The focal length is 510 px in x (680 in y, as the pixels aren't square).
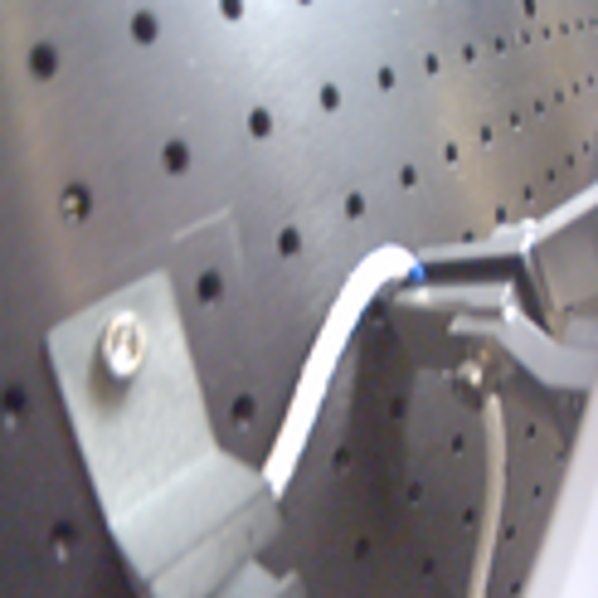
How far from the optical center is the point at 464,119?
179mm

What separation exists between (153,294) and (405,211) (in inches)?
3.36

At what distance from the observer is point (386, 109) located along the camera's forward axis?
0.155 meters

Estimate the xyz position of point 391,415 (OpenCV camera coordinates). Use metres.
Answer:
(0.029, 0.027, 0.156)

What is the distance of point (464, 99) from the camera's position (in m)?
0.179

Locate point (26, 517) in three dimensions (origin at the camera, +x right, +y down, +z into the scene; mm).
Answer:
(-58, 35, 95)

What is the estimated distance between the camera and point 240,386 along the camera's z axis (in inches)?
4.94

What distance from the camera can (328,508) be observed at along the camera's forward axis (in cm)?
14.1

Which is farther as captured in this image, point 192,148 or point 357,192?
point 357,192

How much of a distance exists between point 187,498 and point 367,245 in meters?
0.078

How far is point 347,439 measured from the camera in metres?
0.145

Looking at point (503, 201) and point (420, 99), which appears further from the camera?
point (503, 201)

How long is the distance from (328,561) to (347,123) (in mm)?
96

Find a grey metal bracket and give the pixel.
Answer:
(143, 439)

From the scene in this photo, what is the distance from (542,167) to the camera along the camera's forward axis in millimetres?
214

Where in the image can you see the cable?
(313,376)

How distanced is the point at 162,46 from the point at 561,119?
202 millimetres

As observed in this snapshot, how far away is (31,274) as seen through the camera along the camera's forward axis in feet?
0.317

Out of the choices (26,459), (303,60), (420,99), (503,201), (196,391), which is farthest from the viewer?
(503,201)
